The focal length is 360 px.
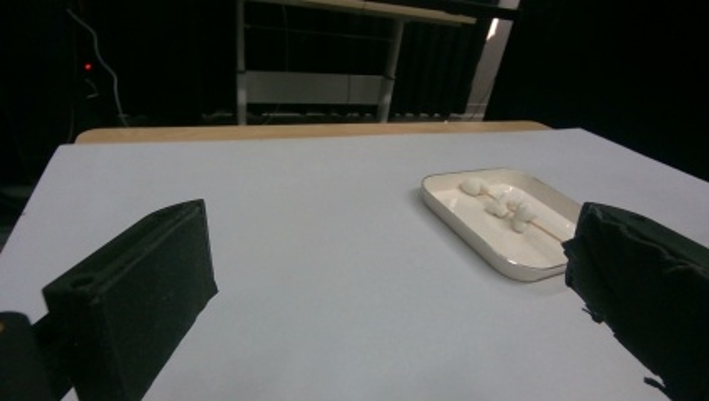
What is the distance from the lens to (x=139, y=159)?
359 mm

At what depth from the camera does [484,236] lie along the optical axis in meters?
0.32

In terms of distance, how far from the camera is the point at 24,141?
41.37 inches

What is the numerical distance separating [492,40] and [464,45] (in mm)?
258

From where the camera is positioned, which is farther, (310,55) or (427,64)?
(427,64)

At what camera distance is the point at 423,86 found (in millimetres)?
2331

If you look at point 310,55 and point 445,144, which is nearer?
point 445,144

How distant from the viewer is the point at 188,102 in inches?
62.70

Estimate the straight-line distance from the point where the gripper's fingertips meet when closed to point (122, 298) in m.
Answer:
0.07

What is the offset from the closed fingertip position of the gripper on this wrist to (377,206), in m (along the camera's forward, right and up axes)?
(0.232, 0.012, 0.002)

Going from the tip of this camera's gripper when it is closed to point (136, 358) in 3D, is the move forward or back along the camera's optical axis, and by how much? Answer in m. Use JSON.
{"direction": "back", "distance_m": 0.052}

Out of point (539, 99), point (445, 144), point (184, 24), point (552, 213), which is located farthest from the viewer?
point (184, 24)

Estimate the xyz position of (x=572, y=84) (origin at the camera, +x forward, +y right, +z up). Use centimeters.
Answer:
(101.6, 61.5, 32.9)

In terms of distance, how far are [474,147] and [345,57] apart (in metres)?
1.48

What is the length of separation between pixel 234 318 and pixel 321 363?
2.32 inches

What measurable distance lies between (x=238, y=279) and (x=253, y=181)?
5.35 inches

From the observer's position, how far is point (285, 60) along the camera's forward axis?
1.73 metres

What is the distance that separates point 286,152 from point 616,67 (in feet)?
3.00

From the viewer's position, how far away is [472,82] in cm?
245.6

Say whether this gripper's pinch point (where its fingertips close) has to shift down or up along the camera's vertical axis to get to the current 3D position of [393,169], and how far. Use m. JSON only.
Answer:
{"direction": "up", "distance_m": 0.044}

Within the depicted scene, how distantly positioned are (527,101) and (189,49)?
131.4cm

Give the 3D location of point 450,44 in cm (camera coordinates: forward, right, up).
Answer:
(224.2, 59.5, 97.3)

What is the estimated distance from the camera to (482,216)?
352mm

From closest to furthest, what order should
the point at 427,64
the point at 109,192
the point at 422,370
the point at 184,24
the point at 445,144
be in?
the point at 422,370 < the point at 109,192 < the point at 445,144 < the point at 184,24 < the point at 427,64

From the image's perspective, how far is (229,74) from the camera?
1649 mm

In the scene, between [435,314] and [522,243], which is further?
[522,243]

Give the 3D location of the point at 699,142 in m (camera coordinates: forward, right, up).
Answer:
(0.754, 0.722, 0.122)
